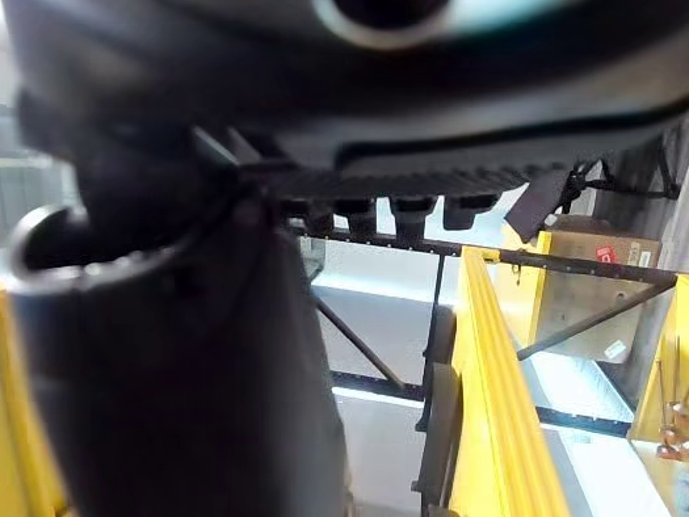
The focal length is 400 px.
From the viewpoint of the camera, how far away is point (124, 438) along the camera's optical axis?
0.046m

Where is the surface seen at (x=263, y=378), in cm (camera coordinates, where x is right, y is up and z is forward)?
(-1.1, -1.6, 5.2)

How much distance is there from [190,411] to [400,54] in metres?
0.047

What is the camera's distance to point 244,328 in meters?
0.050

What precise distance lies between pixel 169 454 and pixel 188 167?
3.5 cm

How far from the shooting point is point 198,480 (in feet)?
0.162

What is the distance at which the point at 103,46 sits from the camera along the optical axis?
0.135 feet

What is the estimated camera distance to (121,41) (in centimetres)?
4.1

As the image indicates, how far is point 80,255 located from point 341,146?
35 millimetres

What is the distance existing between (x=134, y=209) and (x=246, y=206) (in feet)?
0.044

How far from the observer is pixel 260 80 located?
0.044 m

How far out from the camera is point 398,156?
0.051 metres

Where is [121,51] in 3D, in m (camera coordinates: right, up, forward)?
(-0.023, 0.021, 0.042)

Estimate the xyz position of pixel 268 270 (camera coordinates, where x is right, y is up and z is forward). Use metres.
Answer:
(-0.010, -0.002, 0.052)

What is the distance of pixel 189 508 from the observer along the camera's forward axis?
4.9 cm

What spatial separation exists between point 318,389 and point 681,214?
1.551 m

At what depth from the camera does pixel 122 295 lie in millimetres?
44
